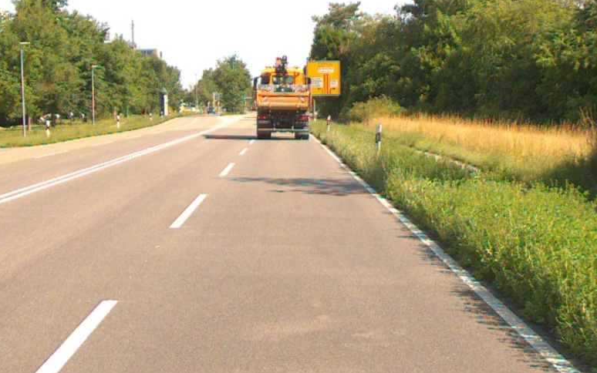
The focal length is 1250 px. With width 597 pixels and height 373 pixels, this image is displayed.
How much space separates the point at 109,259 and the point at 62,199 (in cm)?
776

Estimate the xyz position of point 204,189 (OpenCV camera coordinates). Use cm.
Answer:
(-173, 6, 2297)

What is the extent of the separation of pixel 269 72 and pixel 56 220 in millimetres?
46010

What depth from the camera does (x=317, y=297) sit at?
10316 mm

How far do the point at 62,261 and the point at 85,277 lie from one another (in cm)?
125

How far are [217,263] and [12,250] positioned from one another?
235cm

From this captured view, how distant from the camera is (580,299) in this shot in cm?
816

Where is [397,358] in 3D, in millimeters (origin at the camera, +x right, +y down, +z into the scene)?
(617, 1016, 7802)

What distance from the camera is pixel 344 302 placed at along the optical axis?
10.00m

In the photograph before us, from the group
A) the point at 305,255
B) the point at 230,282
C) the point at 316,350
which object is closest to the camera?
the point at 316,350

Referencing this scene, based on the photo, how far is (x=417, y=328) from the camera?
8.80 meters

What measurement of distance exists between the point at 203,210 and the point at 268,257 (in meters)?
5.68

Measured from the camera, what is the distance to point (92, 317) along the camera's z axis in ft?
29.8

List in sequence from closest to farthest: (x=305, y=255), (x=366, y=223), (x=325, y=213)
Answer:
1. (x=305, y=255)
2. (x=366, y=223)
3. (x=325, y=213)

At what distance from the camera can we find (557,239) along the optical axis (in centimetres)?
968

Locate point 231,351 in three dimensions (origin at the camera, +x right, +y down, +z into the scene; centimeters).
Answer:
(-42, 99, 795)

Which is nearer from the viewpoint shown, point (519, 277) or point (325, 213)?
point (519, 277)

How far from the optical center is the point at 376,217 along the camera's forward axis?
17681 mm

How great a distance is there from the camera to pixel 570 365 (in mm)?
7540

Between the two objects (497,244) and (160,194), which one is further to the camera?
(160,194)

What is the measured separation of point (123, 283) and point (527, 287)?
11.4 feet

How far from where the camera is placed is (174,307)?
31.4 feet

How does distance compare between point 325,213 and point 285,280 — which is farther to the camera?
point 325,213
